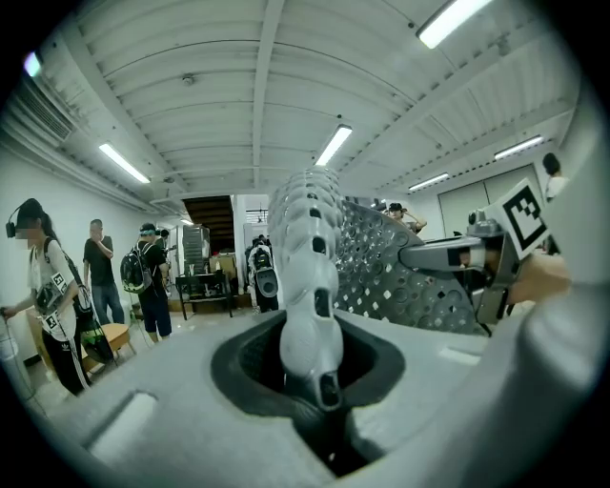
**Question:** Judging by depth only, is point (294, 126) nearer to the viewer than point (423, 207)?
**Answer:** yes

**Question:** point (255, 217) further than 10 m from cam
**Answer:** no

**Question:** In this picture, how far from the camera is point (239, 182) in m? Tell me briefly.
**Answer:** It's 2.9 m away.

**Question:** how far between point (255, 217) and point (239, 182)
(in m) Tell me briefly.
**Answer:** It's about 2.2 m.

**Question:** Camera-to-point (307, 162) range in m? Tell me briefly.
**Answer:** I'd say 2.6 m.

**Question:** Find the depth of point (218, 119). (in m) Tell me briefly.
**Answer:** Depth: 1.3 m.

